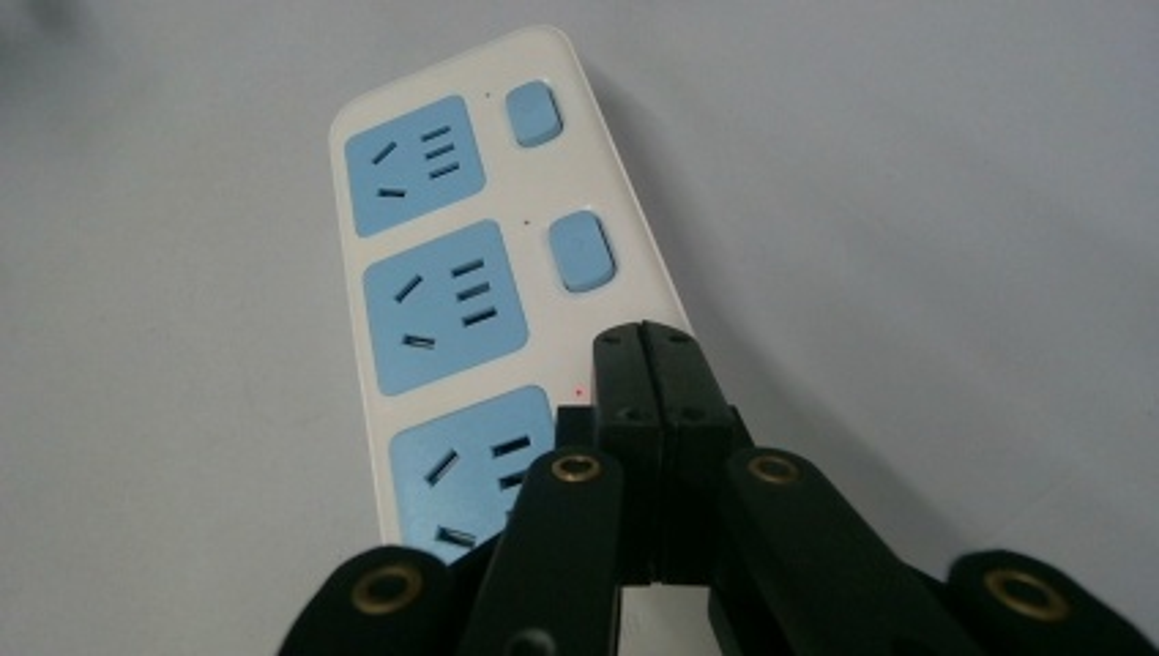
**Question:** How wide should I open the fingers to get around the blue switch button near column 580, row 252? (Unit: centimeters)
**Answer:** It's about 1.1cm across.

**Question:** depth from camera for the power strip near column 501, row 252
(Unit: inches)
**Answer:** Roughly 5.1in from the viewpoint.

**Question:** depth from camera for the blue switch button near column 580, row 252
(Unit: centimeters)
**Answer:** Roughly 12.4cm.

